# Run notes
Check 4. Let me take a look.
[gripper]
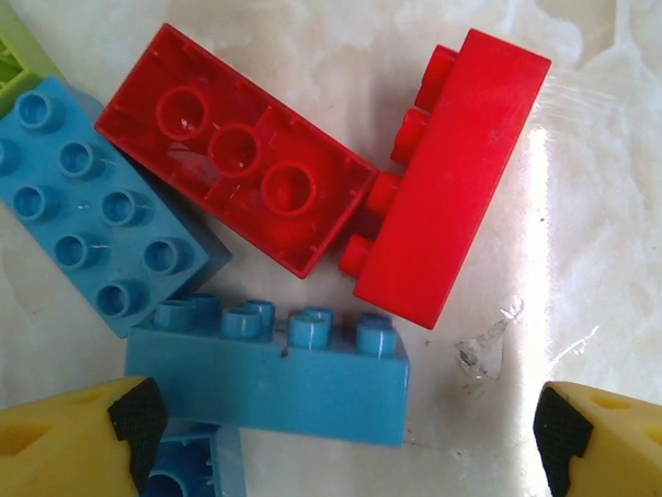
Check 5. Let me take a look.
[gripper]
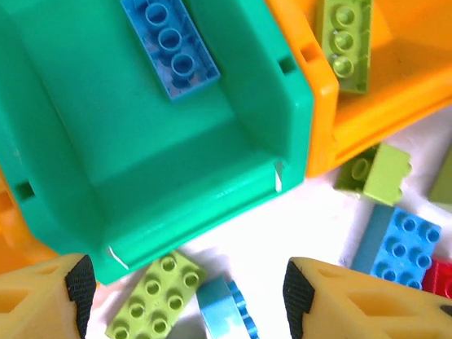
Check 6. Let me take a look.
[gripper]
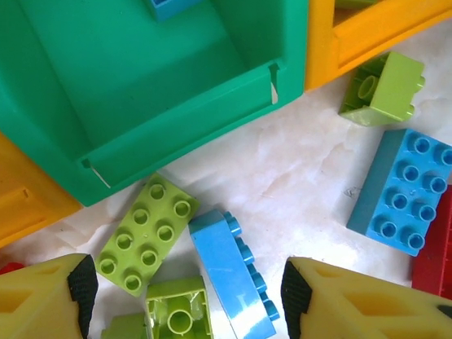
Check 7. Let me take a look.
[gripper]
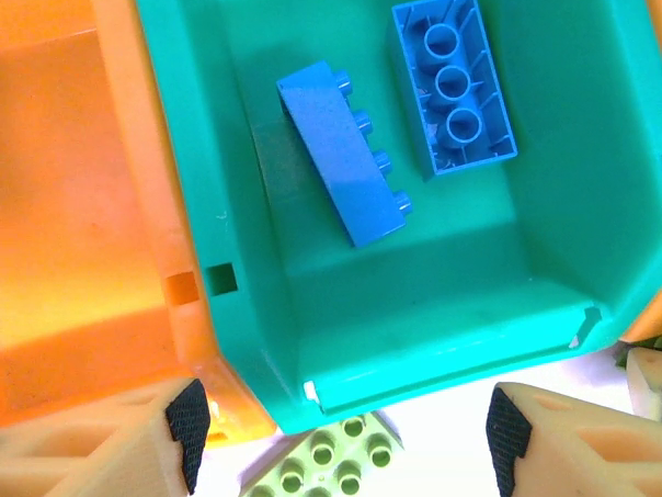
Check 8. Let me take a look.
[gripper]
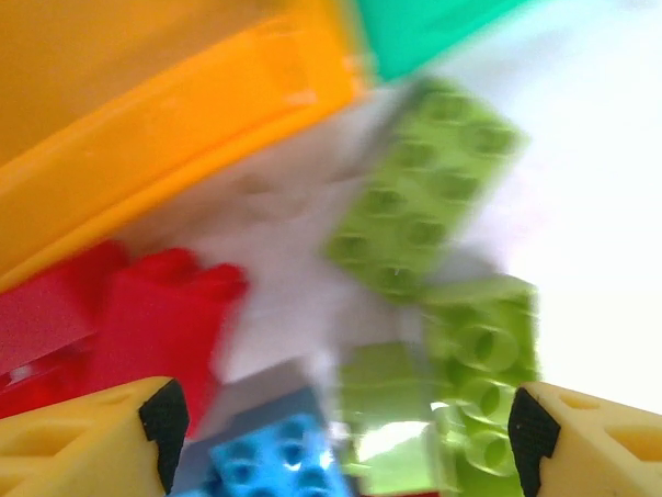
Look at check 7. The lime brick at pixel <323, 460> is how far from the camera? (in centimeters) about 16.9 centimeters
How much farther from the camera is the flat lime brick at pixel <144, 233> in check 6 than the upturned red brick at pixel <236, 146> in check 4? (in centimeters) 6.8 centimeters
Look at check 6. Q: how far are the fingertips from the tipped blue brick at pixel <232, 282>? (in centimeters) about 7.4 centimeters
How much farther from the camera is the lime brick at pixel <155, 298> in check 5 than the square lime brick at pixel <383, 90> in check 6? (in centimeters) 2.9 centimeters
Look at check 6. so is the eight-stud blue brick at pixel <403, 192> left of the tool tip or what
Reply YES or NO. NO
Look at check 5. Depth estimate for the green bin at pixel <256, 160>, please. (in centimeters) about 16.5 centimeters
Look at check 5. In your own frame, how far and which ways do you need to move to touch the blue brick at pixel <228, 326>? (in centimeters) 2.2 centimeters right, 8.6 centimeters down, 4.4 centimeters forward
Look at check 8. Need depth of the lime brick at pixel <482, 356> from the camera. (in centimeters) about 12.1 centimeters
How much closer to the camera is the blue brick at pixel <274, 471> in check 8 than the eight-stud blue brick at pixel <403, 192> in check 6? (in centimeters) 4.7 centimeters
